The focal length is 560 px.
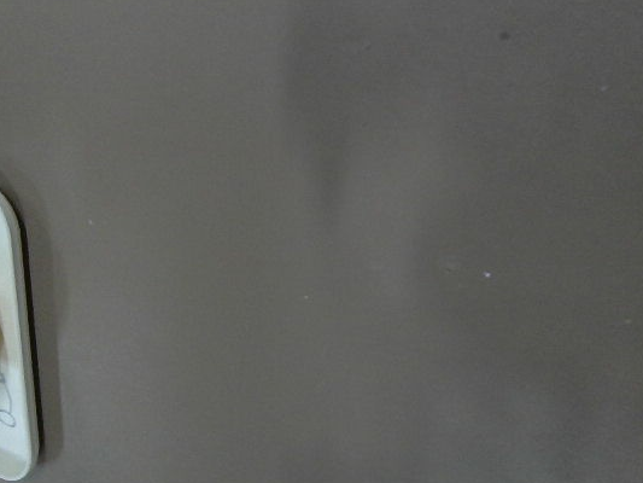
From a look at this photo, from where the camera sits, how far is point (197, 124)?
27.5 cm

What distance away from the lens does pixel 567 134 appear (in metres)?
0.206

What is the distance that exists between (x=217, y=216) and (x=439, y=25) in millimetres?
139

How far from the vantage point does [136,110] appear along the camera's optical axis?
290mm

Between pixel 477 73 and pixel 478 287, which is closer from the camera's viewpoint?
pixel 477 73

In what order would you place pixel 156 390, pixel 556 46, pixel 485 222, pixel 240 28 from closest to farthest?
1. pixel 556 46
2. pixel 485 222
3. pixel 240 28
4. pixel 156 390

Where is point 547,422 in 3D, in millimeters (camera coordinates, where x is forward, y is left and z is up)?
(235, -96, -77)

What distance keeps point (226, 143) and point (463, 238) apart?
0.122 metres

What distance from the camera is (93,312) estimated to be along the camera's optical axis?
1.121 ft

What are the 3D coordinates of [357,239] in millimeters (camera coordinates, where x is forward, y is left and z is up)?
(253, -16, 1)

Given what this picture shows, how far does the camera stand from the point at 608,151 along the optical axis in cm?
20.2

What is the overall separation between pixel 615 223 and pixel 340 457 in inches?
6.82

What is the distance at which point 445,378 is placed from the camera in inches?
9.87

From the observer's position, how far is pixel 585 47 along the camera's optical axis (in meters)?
0.197

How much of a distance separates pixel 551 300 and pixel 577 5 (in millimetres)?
110

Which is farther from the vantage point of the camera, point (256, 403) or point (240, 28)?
point (256, 403)

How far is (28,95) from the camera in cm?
32.1

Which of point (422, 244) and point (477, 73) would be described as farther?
point (422, 244)

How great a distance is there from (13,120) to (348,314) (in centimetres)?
23.1

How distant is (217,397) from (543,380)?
174 millimetres

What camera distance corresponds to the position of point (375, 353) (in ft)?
0.864

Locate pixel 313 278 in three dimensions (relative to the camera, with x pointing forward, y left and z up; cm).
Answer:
(26.8, 0.4, -1.8)

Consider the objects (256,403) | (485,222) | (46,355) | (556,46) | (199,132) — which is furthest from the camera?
(46,355)
